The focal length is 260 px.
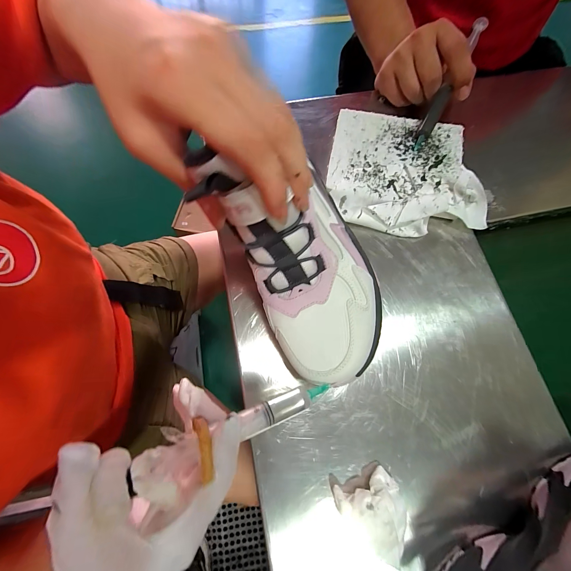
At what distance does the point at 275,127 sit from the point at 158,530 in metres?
0.222

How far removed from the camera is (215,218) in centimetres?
17.7

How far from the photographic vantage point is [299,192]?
6.56 inches

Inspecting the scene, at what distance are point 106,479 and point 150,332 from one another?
0.906ft

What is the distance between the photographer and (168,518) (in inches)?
5.54

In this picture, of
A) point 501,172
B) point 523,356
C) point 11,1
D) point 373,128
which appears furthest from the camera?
point 501,172

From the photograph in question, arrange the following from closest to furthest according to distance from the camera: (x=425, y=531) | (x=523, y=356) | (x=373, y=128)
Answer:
(x=425, y=531) → (x=523, y=356) → (x=373, y=128)

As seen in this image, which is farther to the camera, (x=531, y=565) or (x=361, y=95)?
(x=361, y=95)

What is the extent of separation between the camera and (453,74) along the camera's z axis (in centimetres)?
30.7

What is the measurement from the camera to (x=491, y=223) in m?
0.324

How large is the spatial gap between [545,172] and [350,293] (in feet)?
2.608

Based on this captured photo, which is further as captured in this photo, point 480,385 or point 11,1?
point 480,385

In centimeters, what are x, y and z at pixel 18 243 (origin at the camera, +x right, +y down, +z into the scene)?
(-18.2, -2.9, 17.9)

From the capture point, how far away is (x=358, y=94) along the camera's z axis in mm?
378

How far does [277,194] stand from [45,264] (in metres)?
0.185

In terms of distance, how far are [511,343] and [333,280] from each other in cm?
23.4

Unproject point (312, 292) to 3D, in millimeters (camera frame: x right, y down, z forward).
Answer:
(21, 5, 201)

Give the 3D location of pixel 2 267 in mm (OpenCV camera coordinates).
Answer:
(-186, -12, 173)

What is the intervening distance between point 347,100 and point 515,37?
446mm

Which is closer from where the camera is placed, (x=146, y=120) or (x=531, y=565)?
(x=146, y=120)

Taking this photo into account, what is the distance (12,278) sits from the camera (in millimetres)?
177

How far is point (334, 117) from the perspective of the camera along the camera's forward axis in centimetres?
35.8

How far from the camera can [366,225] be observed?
305 millimetres
